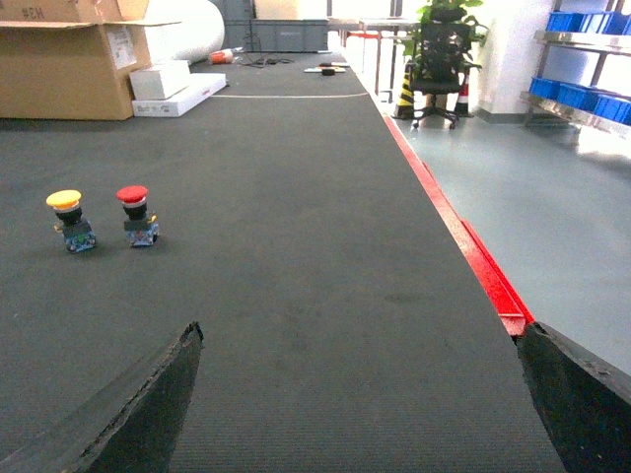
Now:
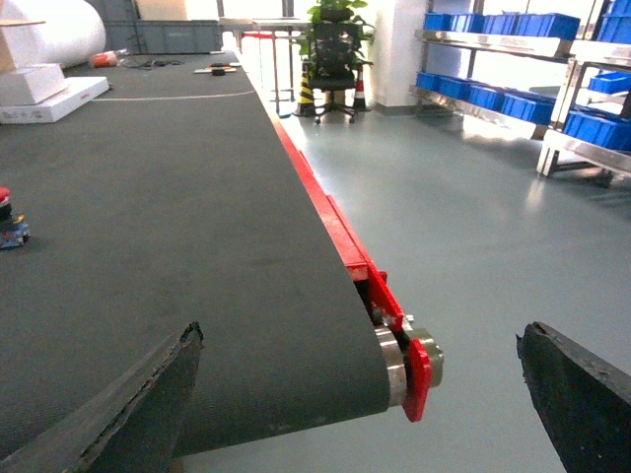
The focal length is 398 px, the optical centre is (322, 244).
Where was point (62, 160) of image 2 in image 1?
[186, 155]
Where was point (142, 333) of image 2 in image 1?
[272, 369]
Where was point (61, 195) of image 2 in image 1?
[186, 193]
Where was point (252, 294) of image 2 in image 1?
[391, 337]
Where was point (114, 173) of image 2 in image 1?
[234, 174]
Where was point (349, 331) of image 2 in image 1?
[515, 408]
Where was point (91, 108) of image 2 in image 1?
[210, 104]
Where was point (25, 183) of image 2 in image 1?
[153, 178]
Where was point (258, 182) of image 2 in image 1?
[382, 197]
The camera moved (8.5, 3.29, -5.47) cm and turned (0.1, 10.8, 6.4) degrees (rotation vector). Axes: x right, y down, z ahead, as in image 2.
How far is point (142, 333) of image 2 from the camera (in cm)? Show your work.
Same point in image 1: (272, 369)
Lens distortion: small
With the camera's turn undone = (272, 369) rotated by (-0.1, -10.8, -6.4) degrees = (208, 384)
Disparity in x = 208 − 142 = 66 px
Pixels from centre = 208 − 322 = -114 px
Depth = (focal length × move right − pixels from centre × move ahead) ÷ disparity = (398 × 8.5 − (-114) × (-5.47)) ÷ 66 = (3383 − 623.58) ÷ 66 = 2759.42 ÷ 66 = 41.8 cm
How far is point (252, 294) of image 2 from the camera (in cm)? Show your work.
Same point in image 1: (391, 337)
Lens distortion: small
With the camera's turn undone = (391, 337) rotated by (-0.1, -10.8, -6.4) degrees = (325, 332)
Disparity in x = 325 − 252 = 73 px
Pixels from centre = 325 − 322 = 3 px
Depth = (focal length × move right − pixels from centre × move ahead) ÷ disparity = (398 × 8.5 − 3 × (-5.47)) ÷ 73 = (3383 − (-16.41)) ÷ 73 = 3399.41 ÷ 73 = 46.6 cm
